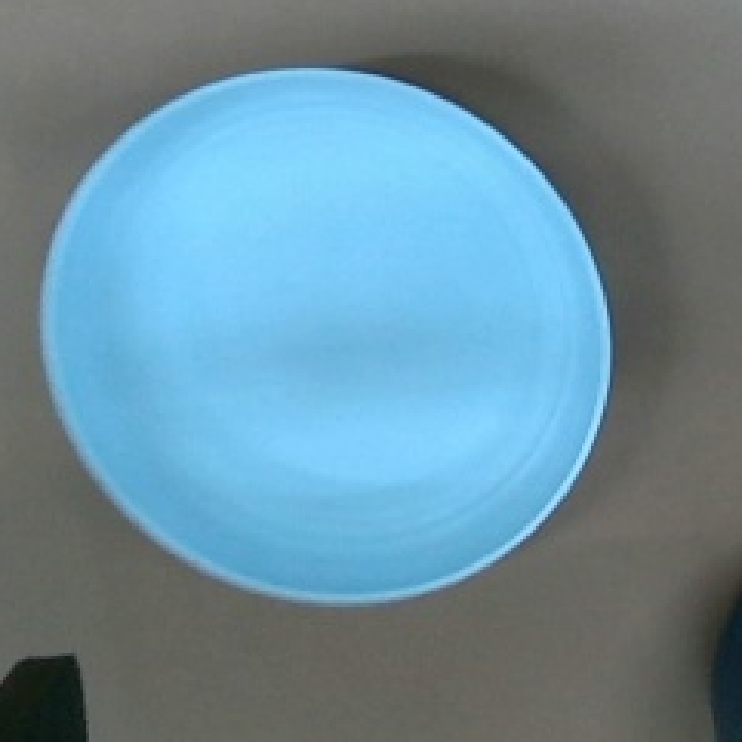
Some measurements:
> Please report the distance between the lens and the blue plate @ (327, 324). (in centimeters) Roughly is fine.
approximately 44 cm
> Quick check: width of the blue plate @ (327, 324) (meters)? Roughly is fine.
approximately 0.20 m
